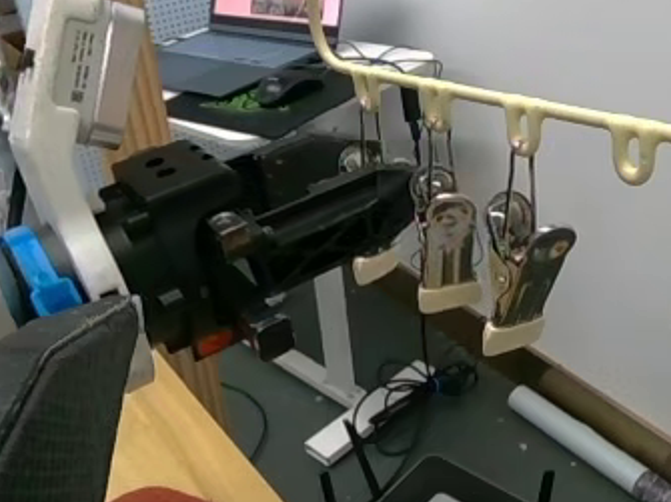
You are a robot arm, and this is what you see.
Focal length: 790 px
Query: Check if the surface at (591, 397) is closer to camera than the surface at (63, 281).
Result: No
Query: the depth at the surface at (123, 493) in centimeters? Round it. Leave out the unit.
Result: 44
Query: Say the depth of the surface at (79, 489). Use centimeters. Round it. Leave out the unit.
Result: 8
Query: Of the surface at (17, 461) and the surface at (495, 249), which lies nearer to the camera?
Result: surface at (17, 461)
